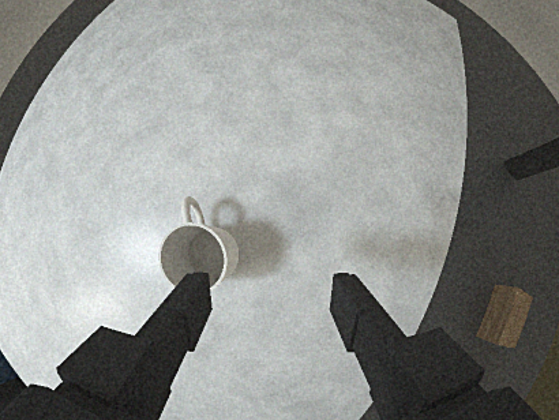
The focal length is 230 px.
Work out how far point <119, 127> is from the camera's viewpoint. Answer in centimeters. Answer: 33.2 centimeters.
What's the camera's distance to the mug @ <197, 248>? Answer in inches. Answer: Its depth is about 12.2 inches.
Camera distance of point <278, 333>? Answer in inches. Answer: It's 12.0 inches away.
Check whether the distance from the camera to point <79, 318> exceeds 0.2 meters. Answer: Yes
